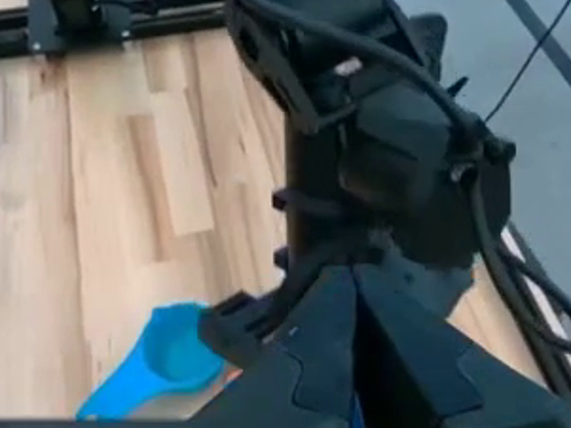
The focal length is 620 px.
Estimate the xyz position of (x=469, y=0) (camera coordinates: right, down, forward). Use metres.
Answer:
(0.667, -0.775, 2.194)

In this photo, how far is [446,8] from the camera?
216.1cm

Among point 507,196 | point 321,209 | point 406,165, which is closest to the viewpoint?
point 406,165

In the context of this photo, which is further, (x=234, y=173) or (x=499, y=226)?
(x=234, y=173)

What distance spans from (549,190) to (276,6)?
160.6 centimetres

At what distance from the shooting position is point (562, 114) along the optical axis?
73.76 inches

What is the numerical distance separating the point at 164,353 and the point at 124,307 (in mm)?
78

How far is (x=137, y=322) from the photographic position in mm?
572

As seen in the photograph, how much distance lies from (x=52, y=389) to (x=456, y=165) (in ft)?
1.360

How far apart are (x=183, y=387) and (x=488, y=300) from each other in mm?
297

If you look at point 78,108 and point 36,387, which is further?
point 78,108

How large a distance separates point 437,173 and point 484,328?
13.75 inches

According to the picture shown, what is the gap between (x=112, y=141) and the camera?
2.274ft

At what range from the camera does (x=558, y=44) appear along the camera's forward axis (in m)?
2.060

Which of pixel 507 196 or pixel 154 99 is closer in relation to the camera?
pixel 507 196

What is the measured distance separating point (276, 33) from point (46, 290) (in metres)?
0.403

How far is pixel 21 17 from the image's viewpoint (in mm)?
774

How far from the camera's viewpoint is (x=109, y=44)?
0.771 m

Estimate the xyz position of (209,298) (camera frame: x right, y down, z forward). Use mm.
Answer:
(-71, 79, 589)

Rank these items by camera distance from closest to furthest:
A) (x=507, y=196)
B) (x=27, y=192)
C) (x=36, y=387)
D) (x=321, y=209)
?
(x=507, y=196) → (x=321, y=209) → (x=36, y=387) → (x=27, y=192)

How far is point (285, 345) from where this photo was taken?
75mm

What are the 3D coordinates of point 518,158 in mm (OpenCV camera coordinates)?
(674, -163, 1770)

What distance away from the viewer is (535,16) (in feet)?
7.050
